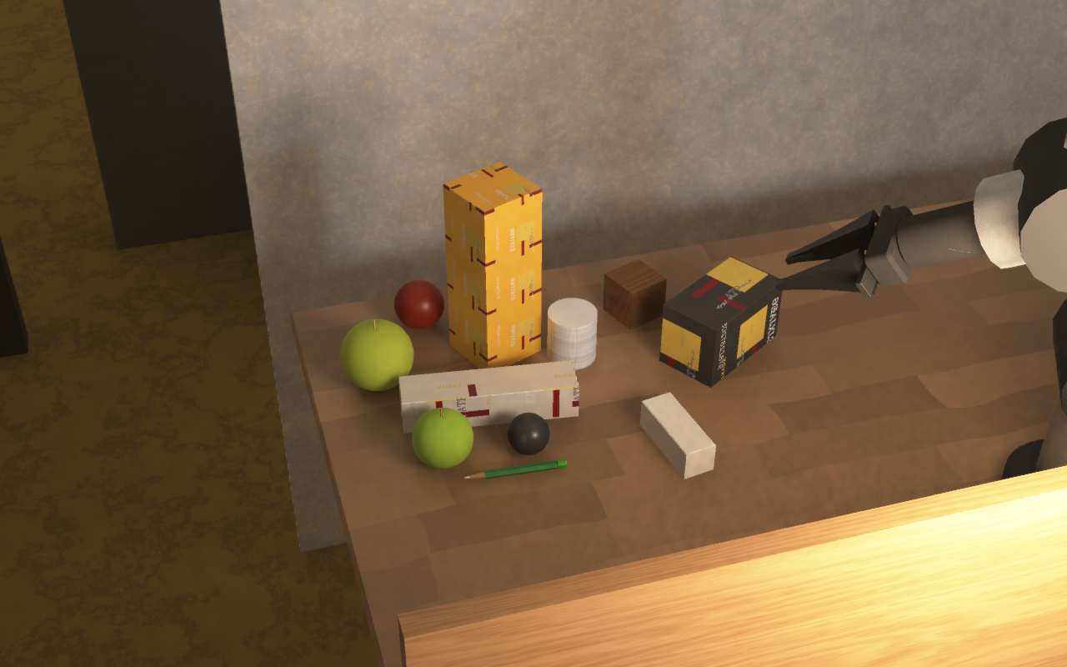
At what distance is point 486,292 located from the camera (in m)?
1.401

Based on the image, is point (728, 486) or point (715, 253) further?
point (715, 253)

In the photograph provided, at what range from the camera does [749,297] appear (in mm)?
1454

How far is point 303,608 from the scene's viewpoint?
7.090 feet

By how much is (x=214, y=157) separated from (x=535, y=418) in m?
1.762

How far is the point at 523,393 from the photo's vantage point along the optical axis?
54.56 inches

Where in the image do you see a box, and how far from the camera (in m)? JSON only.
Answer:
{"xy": [719, 321], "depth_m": 1.419}

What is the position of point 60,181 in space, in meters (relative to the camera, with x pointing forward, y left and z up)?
(3.205, 1.117, 0.359)

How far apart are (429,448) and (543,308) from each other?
30.6 cm

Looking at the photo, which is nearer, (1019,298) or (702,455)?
(702,455)

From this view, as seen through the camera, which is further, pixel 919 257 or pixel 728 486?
pixel 728 486

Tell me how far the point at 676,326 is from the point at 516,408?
0.196 meters

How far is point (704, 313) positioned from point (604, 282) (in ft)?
0.510

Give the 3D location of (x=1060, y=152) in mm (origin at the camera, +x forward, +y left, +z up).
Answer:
(1012, -393, 135)

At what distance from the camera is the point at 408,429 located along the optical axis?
1392 millimetres

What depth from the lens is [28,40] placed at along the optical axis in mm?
3813

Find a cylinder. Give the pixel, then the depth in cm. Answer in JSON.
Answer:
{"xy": [572, 332], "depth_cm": 144.7}

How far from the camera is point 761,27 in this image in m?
1.916

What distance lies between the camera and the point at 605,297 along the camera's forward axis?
155.3 cm
